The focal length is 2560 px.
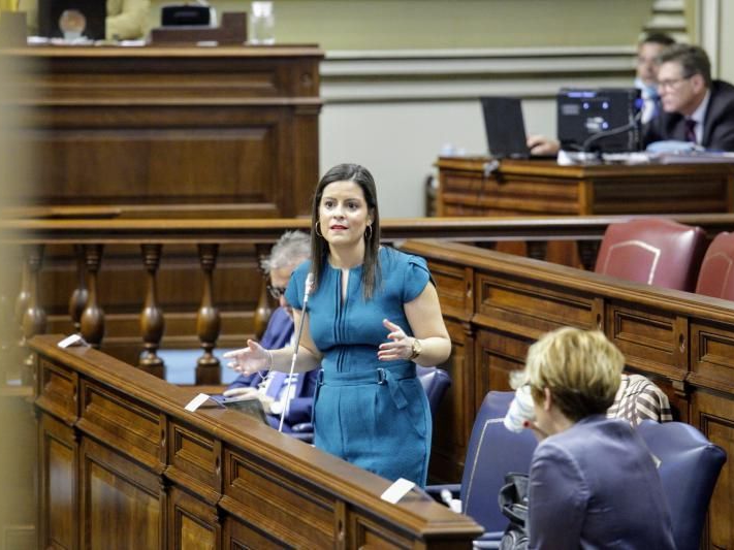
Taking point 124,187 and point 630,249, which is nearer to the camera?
point 630,249

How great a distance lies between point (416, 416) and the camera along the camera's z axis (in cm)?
634

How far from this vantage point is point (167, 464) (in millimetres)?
7086

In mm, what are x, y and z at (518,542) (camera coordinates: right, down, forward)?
(299, 526, 5035)

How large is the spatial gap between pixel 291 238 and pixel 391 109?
11.4m

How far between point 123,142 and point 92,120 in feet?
0.66

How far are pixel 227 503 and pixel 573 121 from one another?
7.99m

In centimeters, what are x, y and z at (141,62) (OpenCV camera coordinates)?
(-118, -111, 1337)

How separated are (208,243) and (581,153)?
3654mm

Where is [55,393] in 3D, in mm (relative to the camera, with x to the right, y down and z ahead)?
(-1107, 421, 9077)

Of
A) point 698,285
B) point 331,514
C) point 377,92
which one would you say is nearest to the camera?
point 331,514

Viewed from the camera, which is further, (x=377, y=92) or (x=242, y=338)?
(x=377, y=92)

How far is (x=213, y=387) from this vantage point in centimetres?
1034

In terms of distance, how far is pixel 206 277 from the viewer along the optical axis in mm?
10679

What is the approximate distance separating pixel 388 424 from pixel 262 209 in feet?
24.0

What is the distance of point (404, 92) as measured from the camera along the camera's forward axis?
20.0m

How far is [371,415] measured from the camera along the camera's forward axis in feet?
20.3

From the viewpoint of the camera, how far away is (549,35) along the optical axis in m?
20.2

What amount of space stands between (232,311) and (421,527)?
9.13 m

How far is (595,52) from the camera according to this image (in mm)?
20126

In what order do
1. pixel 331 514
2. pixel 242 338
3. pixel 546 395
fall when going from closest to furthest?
pixel 546 395 → pixel 331 514 → pixel 242 338

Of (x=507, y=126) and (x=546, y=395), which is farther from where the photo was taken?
(x=507, y=126)

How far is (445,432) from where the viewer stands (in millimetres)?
9235
